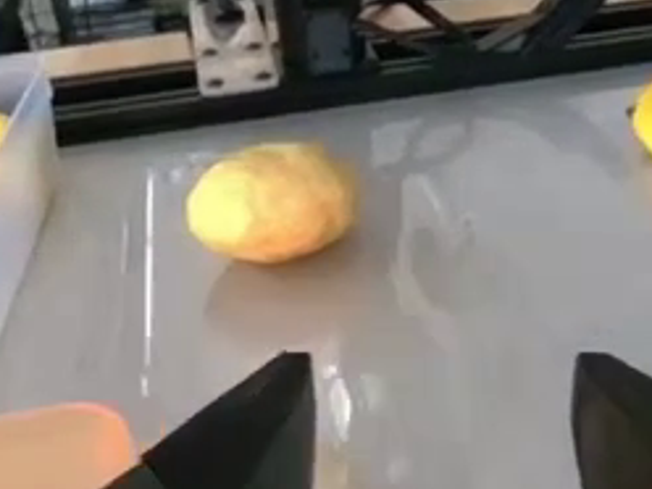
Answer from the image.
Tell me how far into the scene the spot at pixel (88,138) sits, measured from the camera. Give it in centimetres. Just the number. 53.1
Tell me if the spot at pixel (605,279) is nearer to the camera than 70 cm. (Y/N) Y.
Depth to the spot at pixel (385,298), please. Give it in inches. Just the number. 14.7
